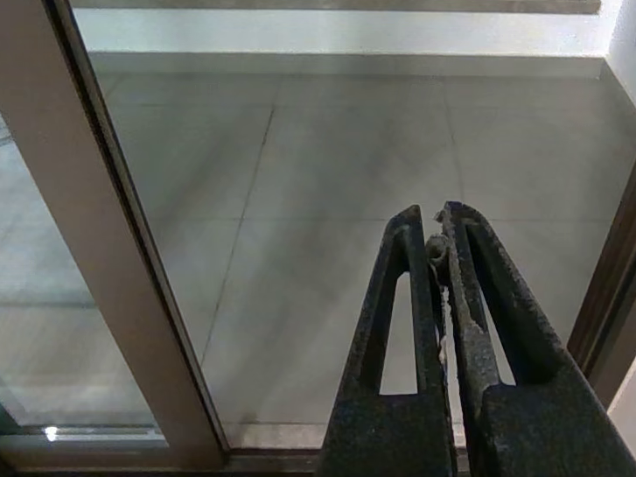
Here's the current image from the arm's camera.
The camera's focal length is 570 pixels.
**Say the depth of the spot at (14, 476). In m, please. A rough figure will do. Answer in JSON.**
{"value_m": 1.16}

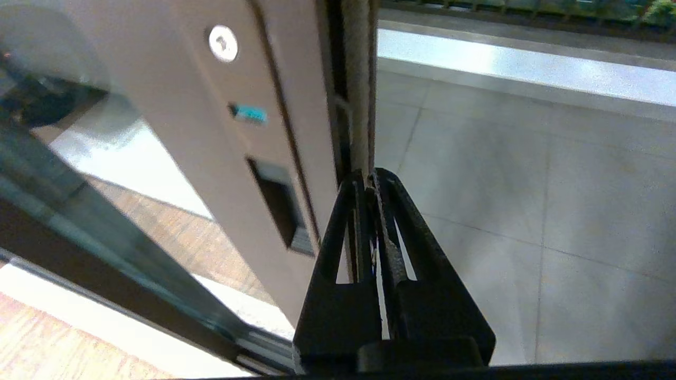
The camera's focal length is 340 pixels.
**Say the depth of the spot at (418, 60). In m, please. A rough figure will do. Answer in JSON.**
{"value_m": 1.70}

